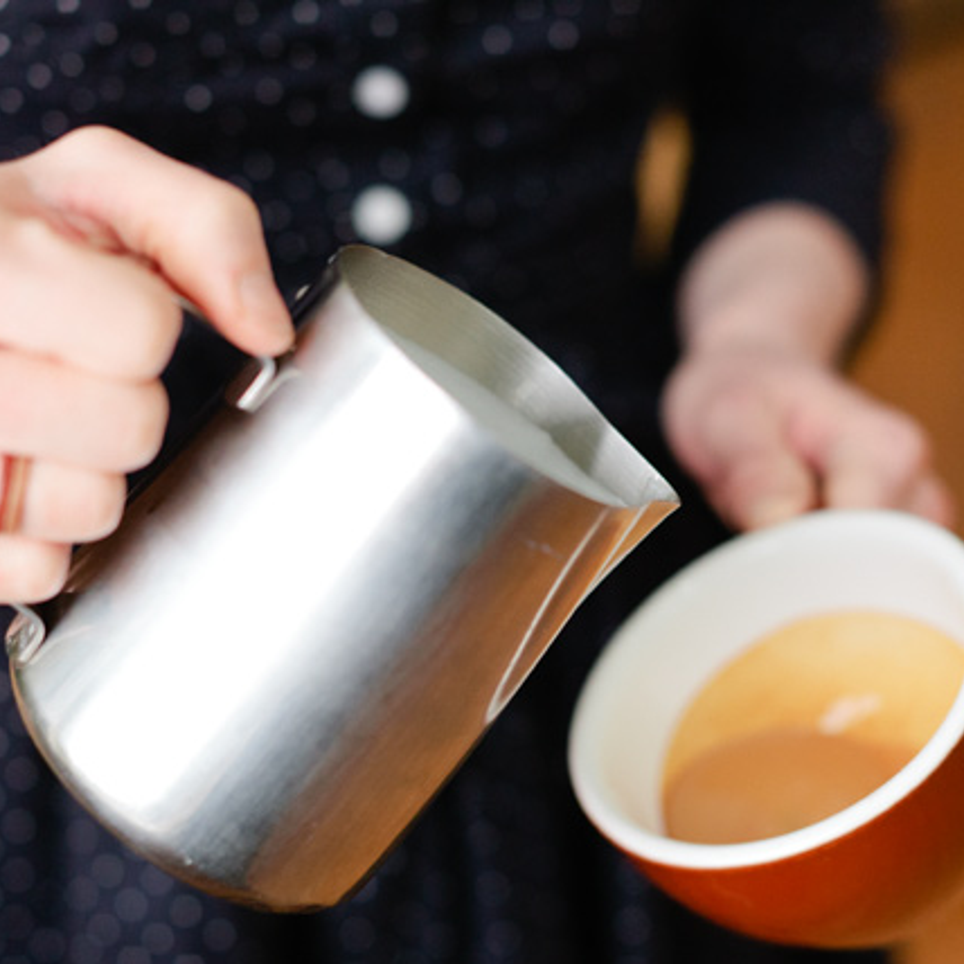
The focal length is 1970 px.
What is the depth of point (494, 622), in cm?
33.8
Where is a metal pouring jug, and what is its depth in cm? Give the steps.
Position in the image: (332, 591)
Edge pixels: (115, 829), (539, 352)
Size in the image = sqrt((539 - 115)**2 + (829 - 352)**2) = 638 px
Physical size ~ 10.9 cm
Depth = focal length * physical size / size in the image = 1970 * 10.9 / 638 = 33.7 cm
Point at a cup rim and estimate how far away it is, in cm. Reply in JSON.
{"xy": [870, 802], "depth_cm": 36.0}
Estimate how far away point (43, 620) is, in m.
0.349
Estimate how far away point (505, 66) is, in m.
0.450
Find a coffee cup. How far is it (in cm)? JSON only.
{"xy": [877, 703], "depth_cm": 43.3}
